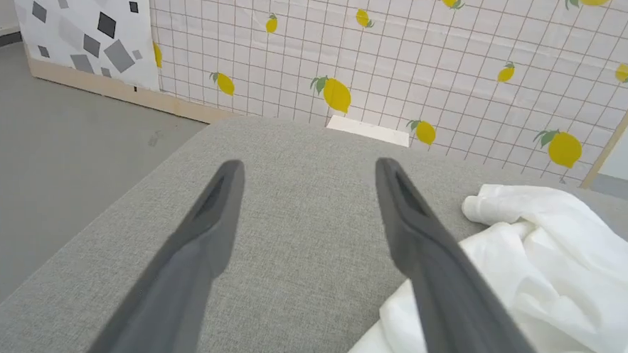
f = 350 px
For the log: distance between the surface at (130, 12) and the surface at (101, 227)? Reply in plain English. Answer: The actual distance between the surface at (130, 12) and the surface at (101, 227) is close to 94.6 centimeters.
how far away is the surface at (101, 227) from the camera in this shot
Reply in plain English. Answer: The surface at (101, 227) is at a depth of 27.9 centimeters.
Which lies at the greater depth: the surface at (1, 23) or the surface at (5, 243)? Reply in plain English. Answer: Comparing the surface at (5, 243) and the surface at (1, 23), the more distant object is the surface at (1, 23).
